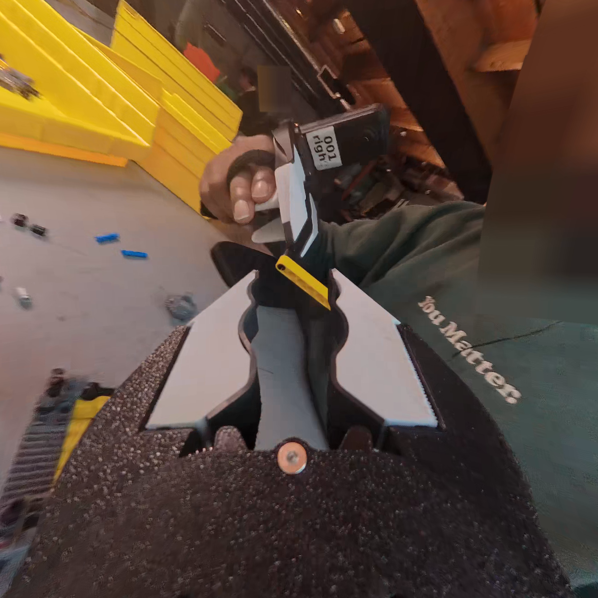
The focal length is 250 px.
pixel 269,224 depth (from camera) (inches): 9.2
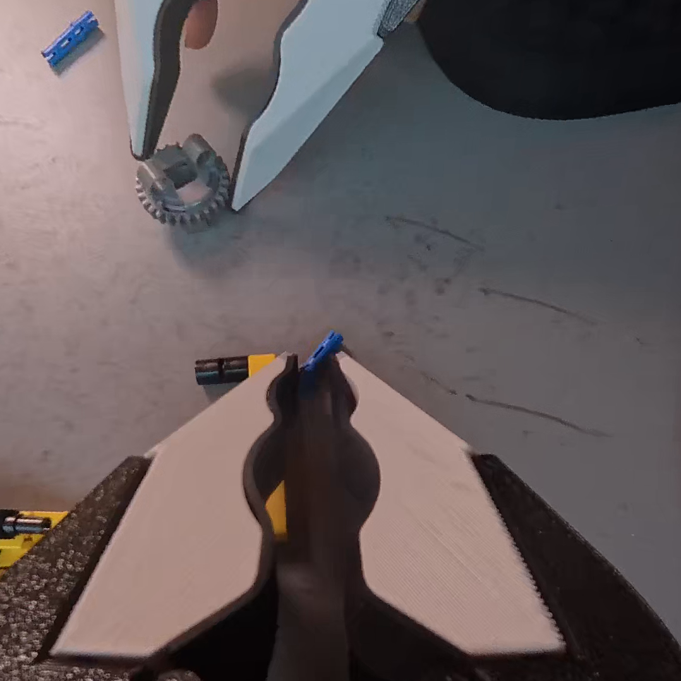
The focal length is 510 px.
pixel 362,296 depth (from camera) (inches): 6.7
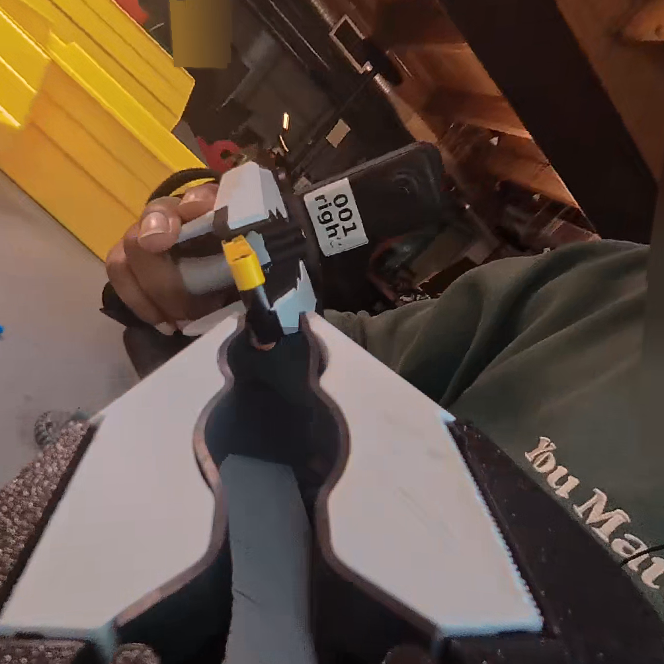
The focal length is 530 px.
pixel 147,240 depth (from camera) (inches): 8.2
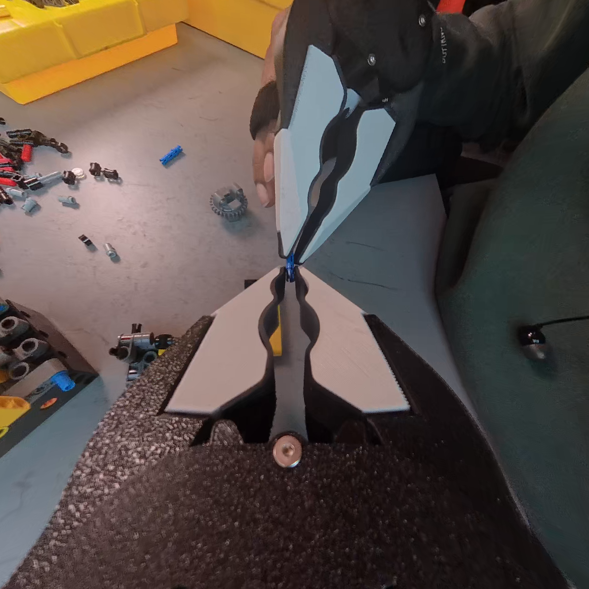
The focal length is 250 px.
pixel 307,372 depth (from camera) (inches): 3.0
